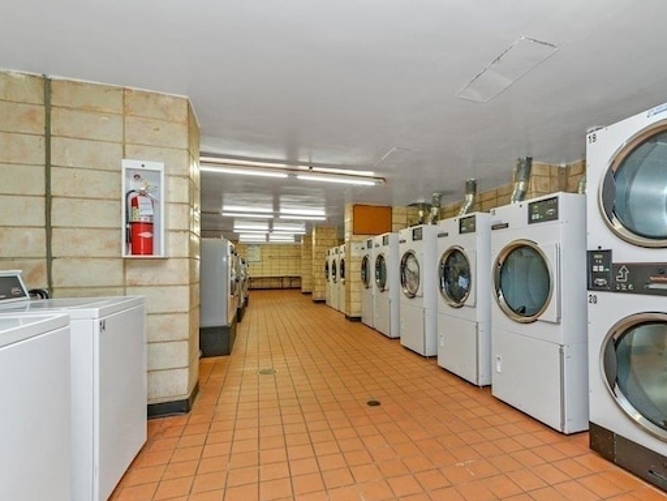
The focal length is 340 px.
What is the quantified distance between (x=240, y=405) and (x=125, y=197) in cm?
205

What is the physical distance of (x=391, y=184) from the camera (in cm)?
592

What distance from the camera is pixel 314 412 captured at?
2996 millimetres

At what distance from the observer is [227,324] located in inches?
202

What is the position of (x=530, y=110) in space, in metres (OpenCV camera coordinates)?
(1.86, -1.31, 3.03)

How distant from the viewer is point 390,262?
228 inches

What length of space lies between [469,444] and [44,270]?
3422 millimetres

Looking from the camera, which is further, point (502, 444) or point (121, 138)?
point (121, 138)

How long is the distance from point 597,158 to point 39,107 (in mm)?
4030

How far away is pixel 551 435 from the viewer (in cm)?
238

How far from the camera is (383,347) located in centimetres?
523

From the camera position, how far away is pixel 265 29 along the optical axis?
213 cm

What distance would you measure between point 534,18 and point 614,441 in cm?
260

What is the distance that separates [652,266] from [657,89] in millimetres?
1909

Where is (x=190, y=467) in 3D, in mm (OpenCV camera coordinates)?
(-897, 1390, 2253)

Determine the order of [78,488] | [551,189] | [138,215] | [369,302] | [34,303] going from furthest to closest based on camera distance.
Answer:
[369,302] > [551,189] > [138,215] > [34,303] > [78,488]

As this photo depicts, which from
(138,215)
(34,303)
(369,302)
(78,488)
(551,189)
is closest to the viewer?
(78,488)

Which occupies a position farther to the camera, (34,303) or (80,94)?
(80,94)

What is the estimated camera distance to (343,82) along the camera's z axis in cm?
272

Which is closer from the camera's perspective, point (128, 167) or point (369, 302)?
point (128, 167)

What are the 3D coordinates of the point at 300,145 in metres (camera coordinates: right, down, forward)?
(-0.37, -1.25, 4.14)

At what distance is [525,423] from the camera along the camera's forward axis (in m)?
2.59

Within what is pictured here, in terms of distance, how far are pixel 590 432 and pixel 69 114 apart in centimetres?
449
